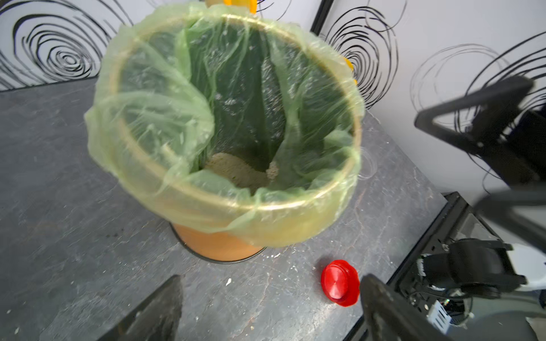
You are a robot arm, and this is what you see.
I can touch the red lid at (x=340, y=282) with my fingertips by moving 0.14 metres right, 0.26 metres down and 0.18 metres forward.
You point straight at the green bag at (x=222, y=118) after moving 0.08 metres left and 0.02 metres up.
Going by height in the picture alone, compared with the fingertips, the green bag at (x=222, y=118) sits higher.
